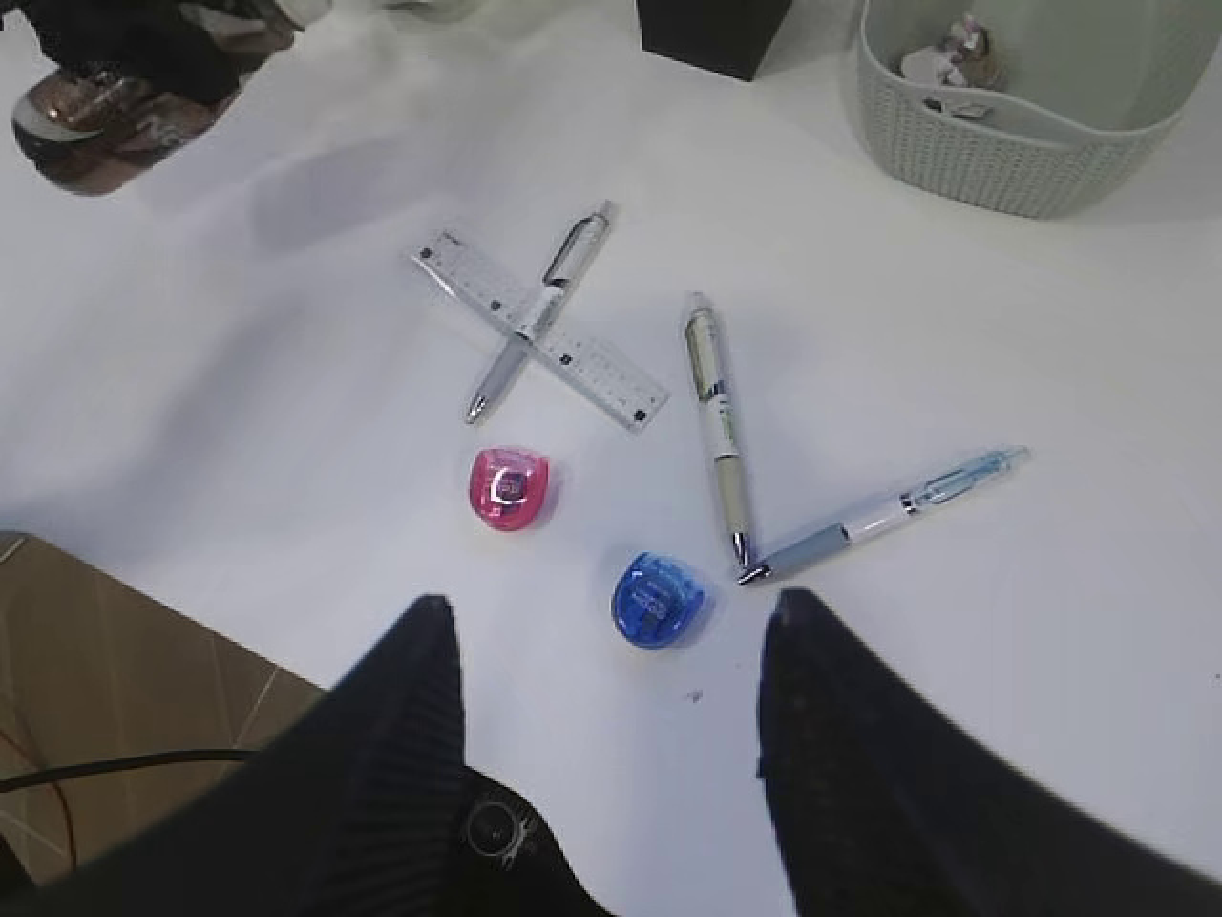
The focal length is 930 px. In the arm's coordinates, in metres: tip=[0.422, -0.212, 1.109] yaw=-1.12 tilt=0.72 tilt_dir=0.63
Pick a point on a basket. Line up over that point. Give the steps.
Basket: at (1032, 134)
Where the gripper would land: (705, 666)
Error right in the picture: about 0.157 m
Error up in the picture: about 0.227 m
Picture right, in the arm's axes = (cos(yaw), sin(yaw)) = (cos(-1.12), sin(-1.12)) = (0.436, -0.900)
Picture up, in the arm's axes = (-sin(yaw), cos(yaw)) = (0.900, 0.436)
Move = error right * picture right + error up * picture up = 0.157 * (0.436, -0.900) + 0.227 * (0.900, 0.436) = (0.273, -0.042) m
New position = tip + move = (0.422, -0.212) + (0.273, -0.042) = (0.695, -0.254) m
Length of the move = sqrt(0.273^2 + (-0.042)^2) = 0.276 m
Lined up to begin with (within 0.02 m)? 0.276 >= 0.02, so no
